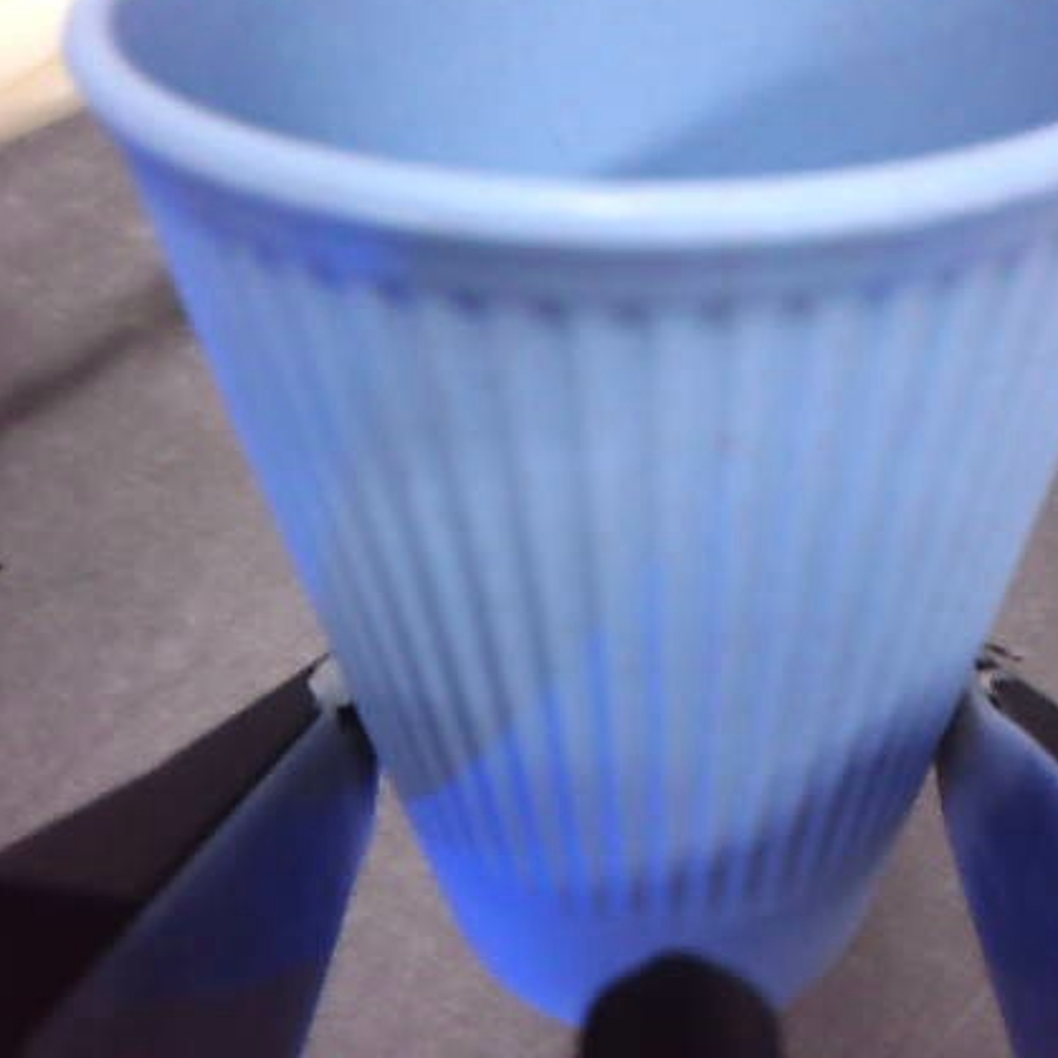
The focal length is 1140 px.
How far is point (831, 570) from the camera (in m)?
0.069
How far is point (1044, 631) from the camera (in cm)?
54.5
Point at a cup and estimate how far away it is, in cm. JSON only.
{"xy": [664, 477], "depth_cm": 6.1}
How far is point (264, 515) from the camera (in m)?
0.450
